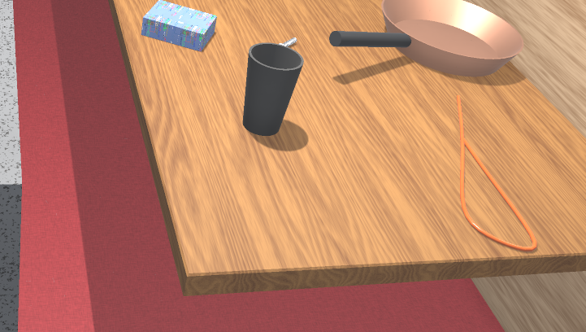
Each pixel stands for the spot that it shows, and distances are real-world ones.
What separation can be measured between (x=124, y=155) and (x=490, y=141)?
1.12 meters

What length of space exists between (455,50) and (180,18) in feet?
1.51

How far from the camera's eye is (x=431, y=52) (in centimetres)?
121.9

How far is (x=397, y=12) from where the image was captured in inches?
53.52

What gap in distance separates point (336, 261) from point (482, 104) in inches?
18.57

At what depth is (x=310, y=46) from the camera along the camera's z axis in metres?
1.22

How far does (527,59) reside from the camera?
1.67 meters

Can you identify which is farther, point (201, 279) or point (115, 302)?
point (115, 302)

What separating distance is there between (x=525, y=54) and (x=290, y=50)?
858 millimetres

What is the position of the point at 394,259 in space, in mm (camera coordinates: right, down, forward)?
(107, 99, 844)

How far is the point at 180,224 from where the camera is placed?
820mm

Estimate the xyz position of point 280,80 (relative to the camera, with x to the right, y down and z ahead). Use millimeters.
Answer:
(-14, -99, 937)

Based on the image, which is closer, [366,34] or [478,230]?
[478,230]

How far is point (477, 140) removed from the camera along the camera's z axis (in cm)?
109.3

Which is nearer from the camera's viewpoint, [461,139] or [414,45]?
[461,139]

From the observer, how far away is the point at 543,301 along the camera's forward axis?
1.62 m

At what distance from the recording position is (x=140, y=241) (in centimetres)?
173.9
